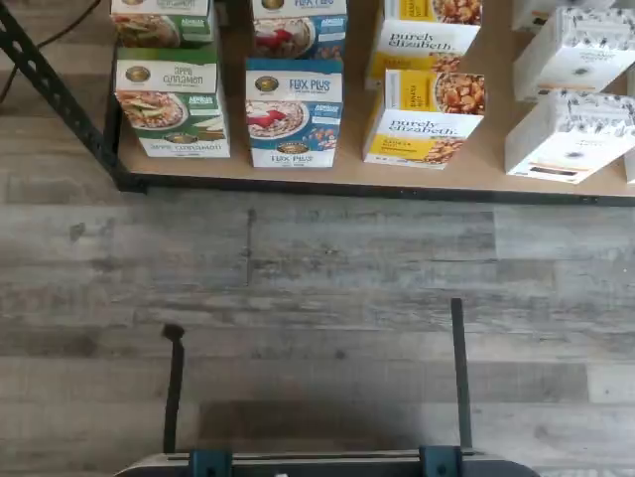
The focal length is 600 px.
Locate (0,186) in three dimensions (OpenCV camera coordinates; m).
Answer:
(-0.539, -0.104, 0.998)

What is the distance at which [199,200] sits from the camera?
1.01 meters

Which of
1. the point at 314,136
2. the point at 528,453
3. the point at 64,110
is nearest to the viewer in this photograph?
the point at 64,110

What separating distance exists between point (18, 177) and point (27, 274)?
166 millimetres

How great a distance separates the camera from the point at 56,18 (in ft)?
3.52

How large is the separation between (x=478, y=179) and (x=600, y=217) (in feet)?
0.83

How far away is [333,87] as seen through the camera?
0.76 m

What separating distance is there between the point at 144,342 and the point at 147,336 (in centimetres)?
1.0

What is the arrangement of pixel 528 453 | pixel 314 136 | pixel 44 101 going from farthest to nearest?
1. pixel 44 101
2. pixel 528 453
3. pixel 314 136

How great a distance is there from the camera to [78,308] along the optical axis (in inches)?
38.01

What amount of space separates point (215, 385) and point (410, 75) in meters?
0.55

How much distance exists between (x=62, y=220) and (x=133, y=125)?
27.1cm

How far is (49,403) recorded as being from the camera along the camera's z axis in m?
0.93

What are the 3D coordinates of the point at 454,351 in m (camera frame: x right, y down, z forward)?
(0.212, 0.167, 0.983)

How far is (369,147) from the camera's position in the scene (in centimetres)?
90.3

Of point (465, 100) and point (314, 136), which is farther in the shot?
point (314, 136)

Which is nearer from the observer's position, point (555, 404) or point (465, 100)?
point (465, 100)

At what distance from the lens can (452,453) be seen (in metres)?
0.65

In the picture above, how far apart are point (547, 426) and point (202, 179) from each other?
0.68 m

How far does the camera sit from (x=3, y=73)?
40.88 inches

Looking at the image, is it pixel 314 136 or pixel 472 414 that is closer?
pixel 314 136

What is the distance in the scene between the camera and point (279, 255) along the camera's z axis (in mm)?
998

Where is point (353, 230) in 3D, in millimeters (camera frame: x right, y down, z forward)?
(47, -33, 1015)
